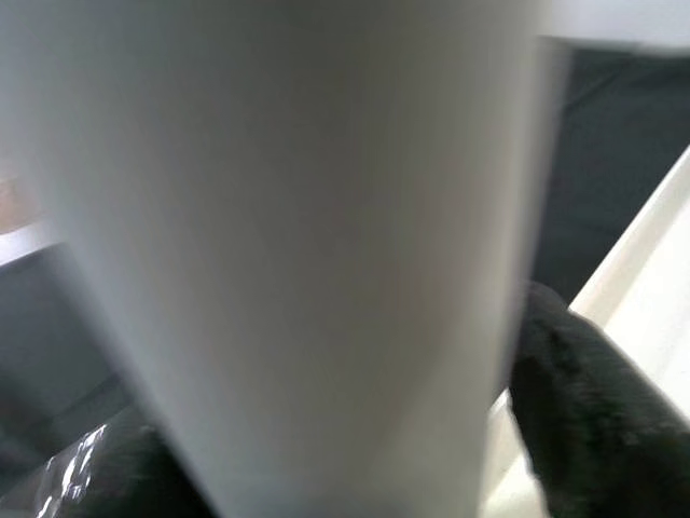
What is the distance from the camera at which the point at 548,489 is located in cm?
6.7

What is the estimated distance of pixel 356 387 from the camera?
5.8 centimetres

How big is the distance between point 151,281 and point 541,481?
0.07 m

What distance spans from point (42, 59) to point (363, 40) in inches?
1.07

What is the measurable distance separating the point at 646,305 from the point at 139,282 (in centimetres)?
24.4

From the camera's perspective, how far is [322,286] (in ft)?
0.17

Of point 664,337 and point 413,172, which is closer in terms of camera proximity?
point 413,172

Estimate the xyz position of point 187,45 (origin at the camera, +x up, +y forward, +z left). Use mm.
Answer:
(18, 37, 14)

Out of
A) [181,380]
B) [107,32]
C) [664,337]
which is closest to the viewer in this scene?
[107,32]

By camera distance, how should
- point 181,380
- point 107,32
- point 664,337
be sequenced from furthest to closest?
point 664,337, point 181,380, point 107,32

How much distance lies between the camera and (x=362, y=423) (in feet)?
0.20

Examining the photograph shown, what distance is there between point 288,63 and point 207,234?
19mm

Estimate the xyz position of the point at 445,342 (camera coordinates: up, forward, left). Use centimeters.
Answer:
(-1.2, 6.3, -1.4)

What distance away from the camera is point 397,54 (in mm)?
41

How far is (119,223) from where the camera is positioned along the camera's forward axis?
46 millimetres

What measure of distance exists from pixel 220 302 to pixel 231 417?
1.9 centimetres

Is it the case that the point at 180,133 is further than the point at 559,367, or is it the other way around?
the point at 559,367

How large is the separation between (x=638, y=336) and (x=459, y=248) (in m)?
0.20

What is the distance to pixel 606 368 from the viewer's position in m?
0.06

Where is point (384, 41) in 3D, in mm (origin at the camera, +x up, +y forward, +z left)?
(20, 40, -3)

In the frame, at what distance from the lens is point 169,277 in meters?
0.05

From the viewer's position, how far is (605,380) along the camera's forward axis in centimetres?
6.2

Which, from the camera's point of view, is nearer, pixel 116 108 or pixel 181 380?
pixel 116 108
